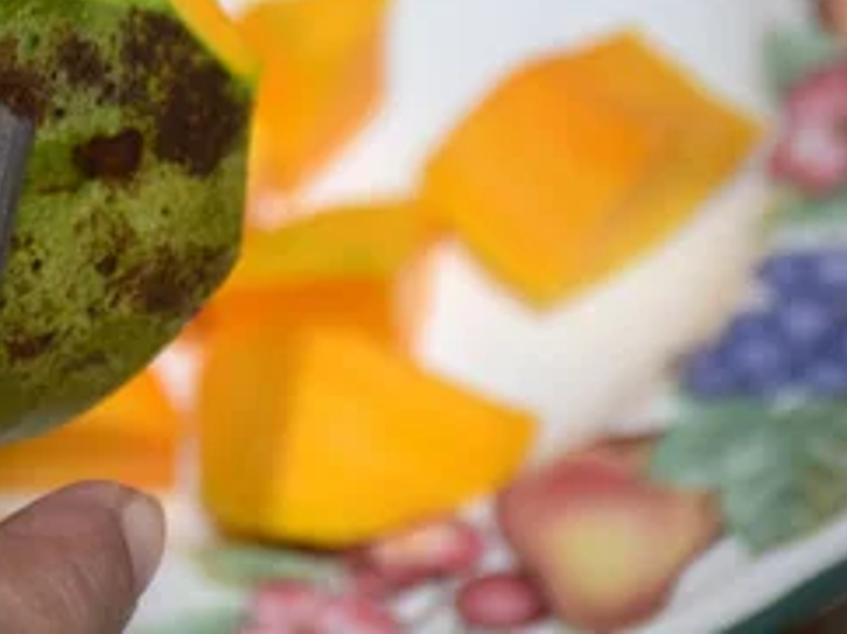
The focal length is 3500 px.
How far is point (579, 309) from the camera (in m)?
0.464
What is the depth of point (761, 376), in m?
0.445
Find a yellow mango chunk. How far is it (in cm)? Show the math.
Pixel: (341, 436)
Edge pixels: (197, 418), (523, 457)
Size in pixels = √((523 − 197)² + (457 − 418)²) = 328 px
Actual size ≈ 4.1 cm
Depth = focal length × actual size ÷ size in pixels = 3500 × 4.1 ÷ 328 = 43.7 cm
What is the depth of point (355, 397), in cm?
44.3
